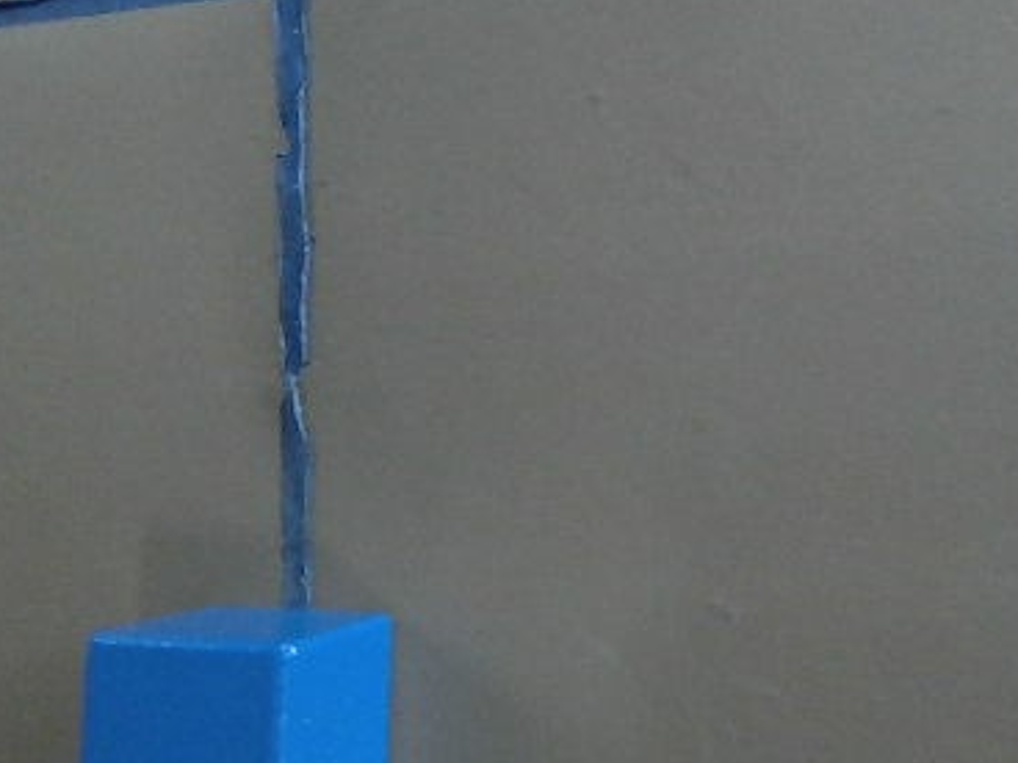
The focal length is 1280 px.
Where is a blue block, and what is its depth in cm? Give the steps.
Location: (233, 722)
Edge pixels: (85, 738), (386, 753)
Size in pixels = √((386 − 85)² + (753 − 738)²) = 301 px
True size ≈ 6.5 cm
Distance = focal length × true size ÷ size in pixels = 1280 × 6.5 ÷ 301 = 27.6 cm
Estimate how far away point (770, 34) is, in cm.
30.3
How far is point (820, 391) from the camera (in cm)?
29.5
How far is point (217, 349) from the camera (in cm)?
32.8
